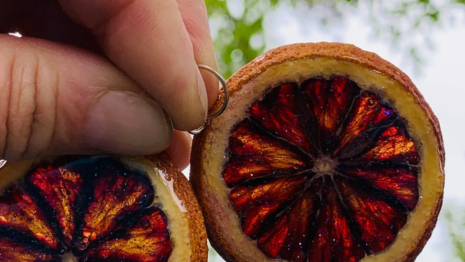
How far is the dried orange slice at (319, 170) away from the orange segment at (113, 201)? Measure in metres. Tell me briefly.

Straight line: 0.037 meters.

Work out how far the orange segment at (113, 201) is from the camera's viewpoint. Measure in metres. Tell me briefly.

About 0.141 meters.

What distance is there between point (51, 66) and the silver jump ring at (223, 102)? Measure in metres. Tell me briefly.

Just about 0.032 meters.

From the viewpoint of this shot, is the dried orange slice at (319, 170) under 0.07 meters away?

No.

